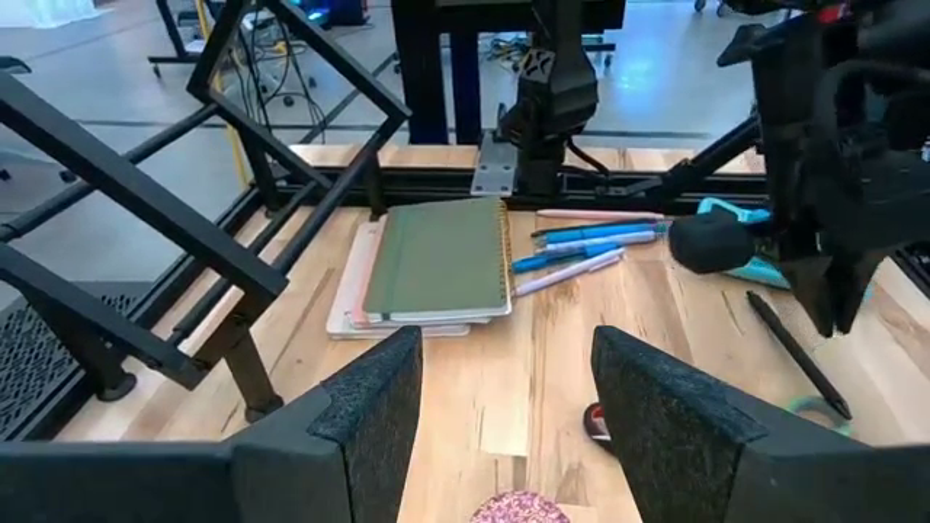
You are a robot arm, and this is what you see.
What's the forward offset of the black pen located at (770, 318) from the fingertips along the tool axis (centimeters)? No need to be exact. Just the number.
28
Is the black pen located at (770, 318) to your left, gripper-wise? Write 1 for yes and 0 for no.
0
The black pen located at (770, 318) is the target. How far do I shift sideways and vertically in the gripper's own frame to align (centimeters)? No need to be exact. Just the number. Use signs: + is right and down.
[26, 13]
